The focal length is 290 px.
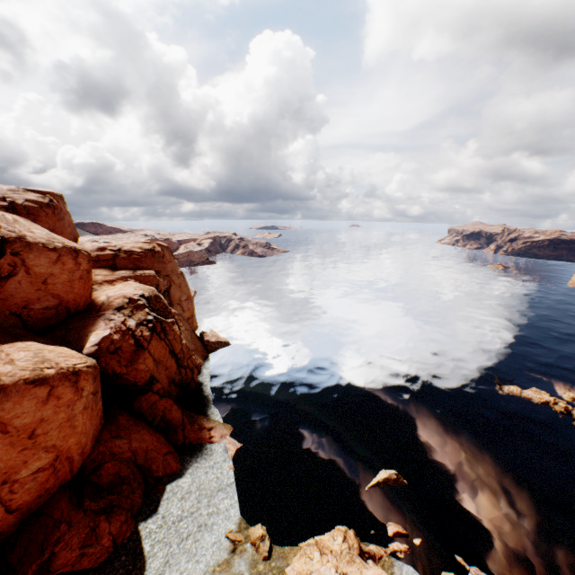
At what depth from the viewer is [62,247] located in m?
31.8

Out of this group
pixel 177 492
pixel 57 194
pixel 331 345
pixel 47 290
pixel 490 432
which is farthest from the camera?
pixel 331 345

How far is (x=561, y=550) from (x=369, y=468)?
15.4 m

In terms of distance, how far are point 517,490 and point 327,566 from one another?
21409 mm

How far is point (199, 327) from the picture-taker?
6488cm

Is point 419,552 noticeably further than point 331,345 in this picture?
No

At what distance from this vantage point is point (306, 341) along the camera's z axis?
58438 millimetres

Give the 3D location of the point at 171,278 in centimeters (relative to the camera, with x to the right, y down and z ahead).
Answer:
(-2323, -170, 5741)

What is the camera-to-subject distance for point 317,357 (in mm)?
52500

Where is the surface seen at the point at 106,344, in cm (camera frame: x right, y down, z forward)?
(-1806, 569, 2869)

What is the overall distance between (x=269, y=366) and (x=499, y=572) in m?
34.8

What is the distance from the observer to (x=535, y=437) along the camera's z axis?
113 feet

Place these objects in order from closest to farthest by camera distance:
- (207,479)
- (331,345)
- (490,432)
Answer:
(207,479), (490,432), (331,345)

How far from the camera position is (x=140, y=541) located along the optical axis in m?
22.0

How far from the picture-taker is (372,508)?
26406 millimetres

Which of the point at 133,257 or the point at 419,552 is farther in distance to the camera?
the point at 133,257

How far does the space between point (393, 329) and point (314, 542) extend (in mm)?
48905

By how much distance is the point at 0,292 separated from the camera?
89.6 ft

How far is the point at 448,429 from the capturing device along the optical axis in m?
35.6

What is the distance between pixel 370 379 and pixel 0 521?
4206 cm

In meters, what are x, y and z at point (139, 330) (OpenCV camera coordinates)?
(-16.96, 4.90, 33.00)

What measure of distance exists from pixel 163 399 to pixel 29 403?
13.3 metres

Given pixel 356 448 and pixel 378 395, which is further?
pixel 378 395
